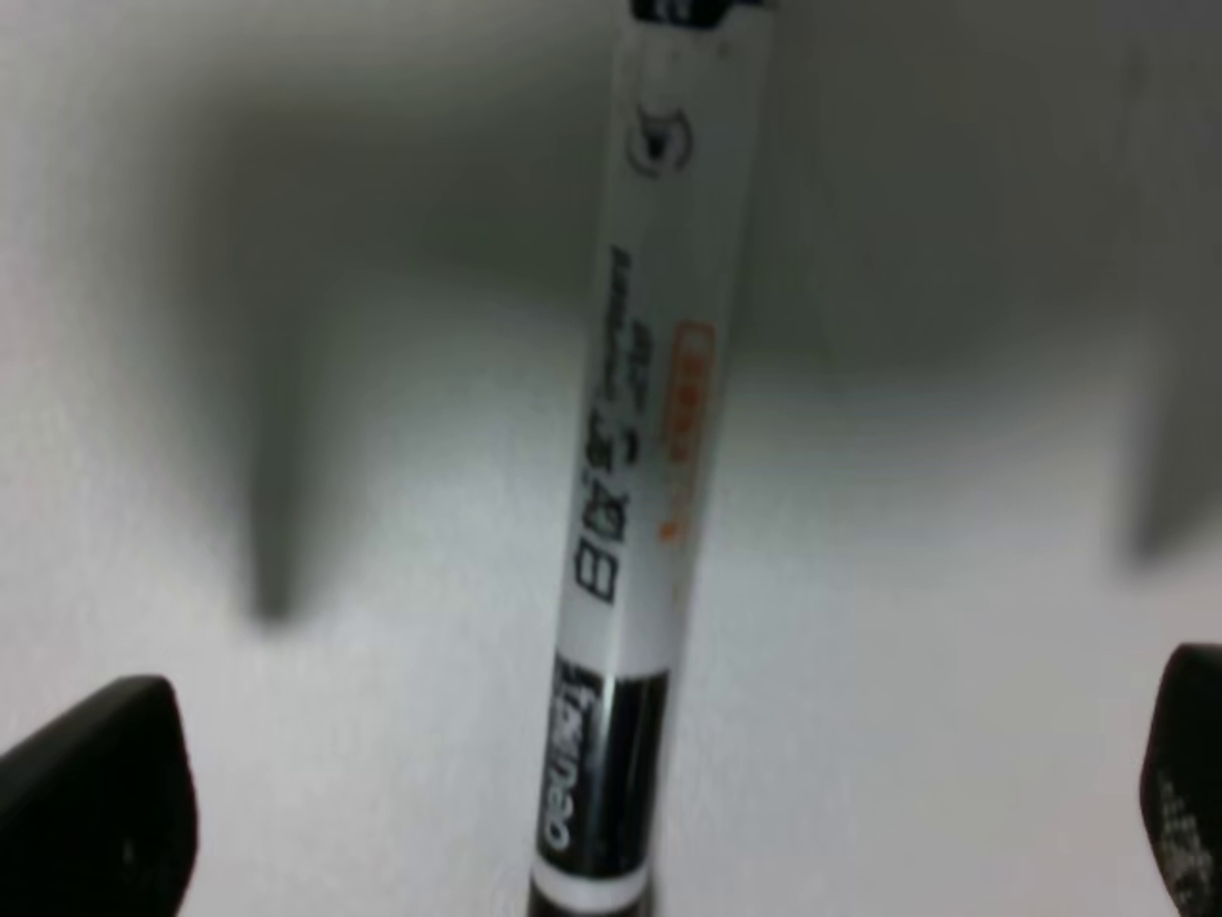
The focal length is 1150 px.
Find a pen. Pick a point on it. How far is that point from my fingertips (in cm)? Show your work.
Where the fingertips would meet: at (652, 747), depth ≈ 12.4 cm
Pen: at (690, 58), depth ≈ 10.9 cm
Forward = object depth − fingertip depth = 10.9 − 12.4 = -1.5 cm
Right of the fingertips ≈ 0.3 cm
Down from the fingertips ≈ -6.8 cm
Straight-line distance = √(forward² + right² + down²) = √((-1.5)² + 0.3² + (-6.8)²) = 7.0 cm
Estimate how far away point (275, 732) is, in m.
0.150
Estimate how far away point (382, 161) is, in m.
0.126
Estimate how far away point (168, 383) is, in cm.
13.4
